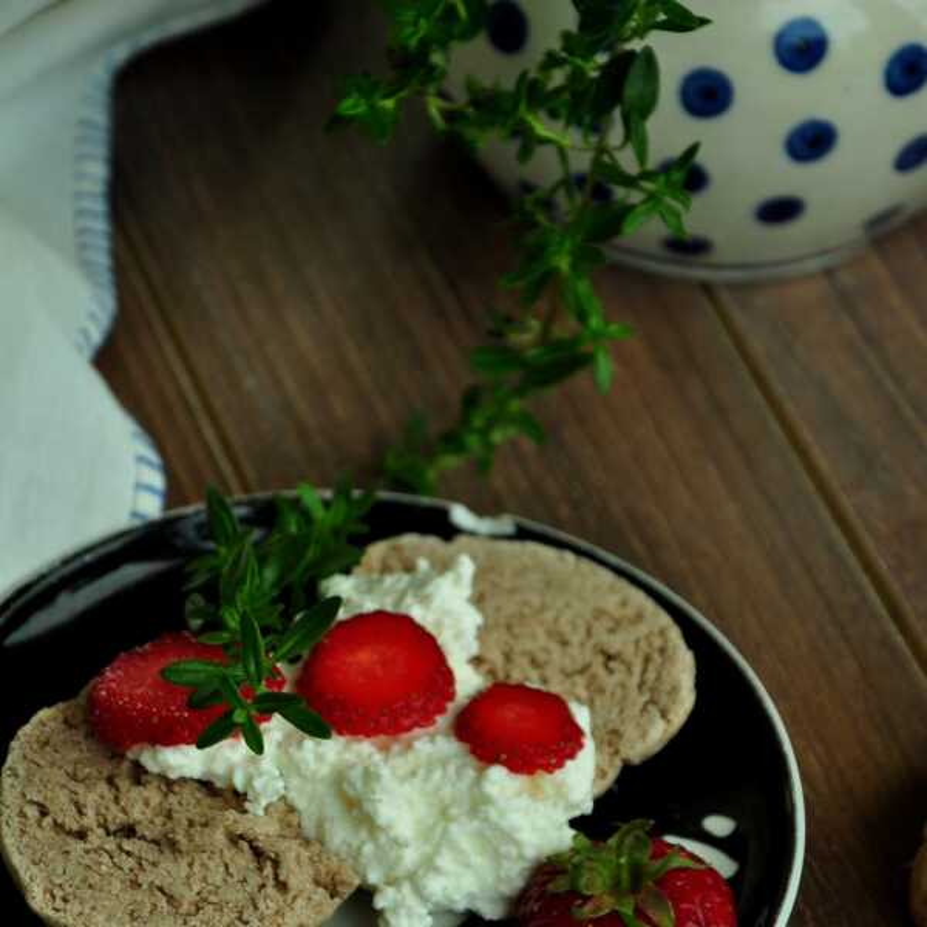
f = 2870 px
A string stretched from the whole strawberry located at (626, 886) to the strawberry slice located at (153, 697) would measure 8.8 cm.
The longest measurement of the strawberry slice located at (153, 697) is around 3.4 cm.
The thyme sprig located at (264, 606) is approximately 2.5 cm in width.
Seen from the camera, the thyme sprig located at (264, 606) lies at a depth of 49.9 cm.
